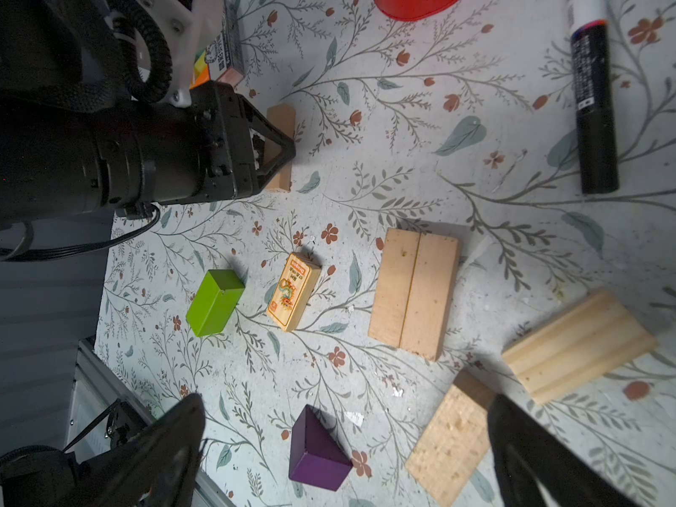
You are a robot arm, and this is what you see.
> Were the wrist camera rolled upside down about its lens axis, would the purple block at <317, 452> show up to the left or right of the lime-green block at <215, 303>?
left
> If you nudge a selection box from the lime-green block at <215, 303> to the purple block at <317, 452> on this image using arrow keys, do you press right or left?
right
